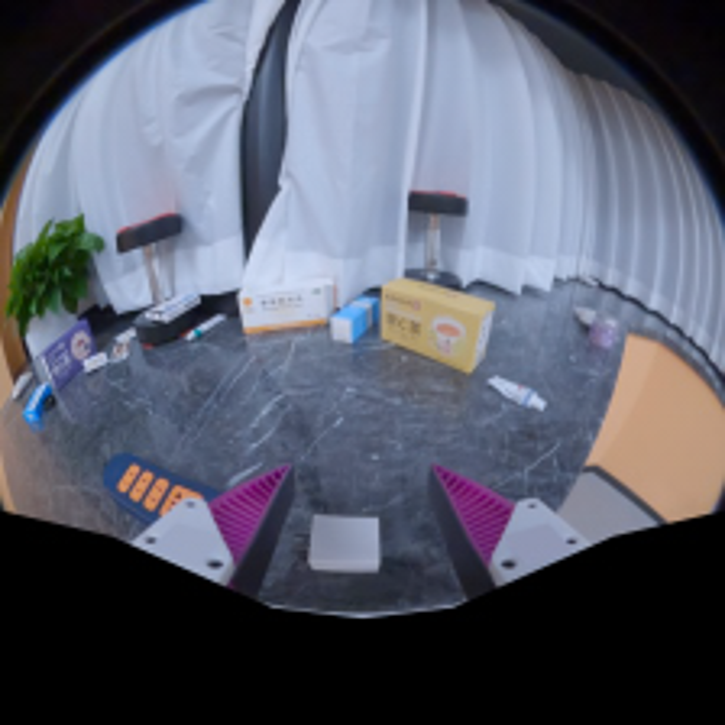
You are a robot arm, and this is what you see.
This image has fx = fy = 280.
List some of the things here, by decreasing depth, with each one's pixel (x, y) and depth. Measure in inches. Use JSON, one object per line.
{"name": "white small box", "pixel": [309, 302], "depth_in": 20.7}
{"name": "blue white box", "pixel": [347, 325], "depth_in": 18.6}
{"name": "yellow tea box", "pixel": [451, 328], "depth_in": 15.6}
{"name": "white tube", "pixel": [522, 396], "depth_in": 14.0}
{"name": "white small box", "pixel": [338, 542], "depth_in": 7.0}

